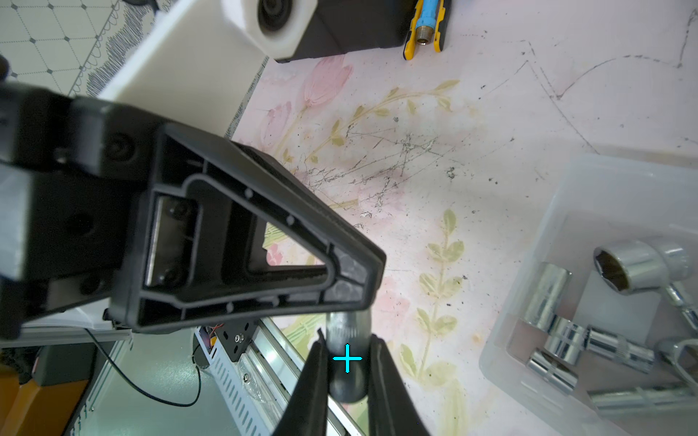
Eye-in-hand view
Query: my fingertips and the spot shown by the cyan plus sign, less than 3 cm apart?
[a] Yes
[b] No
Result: [a] Yes
